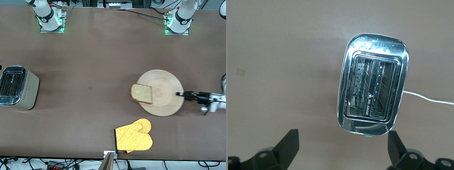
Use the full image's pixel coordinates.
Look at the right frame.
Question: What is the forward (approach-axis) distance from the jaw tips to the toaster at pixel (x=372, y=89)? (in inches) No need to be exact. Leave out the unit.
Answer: 8

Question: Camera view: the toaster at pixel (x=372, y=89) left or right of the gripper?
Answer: right

